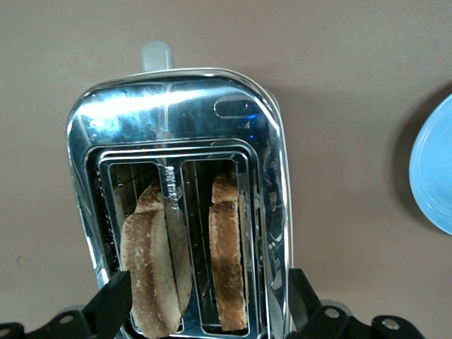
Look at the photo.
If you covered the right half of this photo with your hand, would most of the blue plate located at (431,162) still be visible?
No
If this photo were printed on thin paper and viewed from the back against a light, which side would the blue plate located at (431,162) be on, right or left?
Left
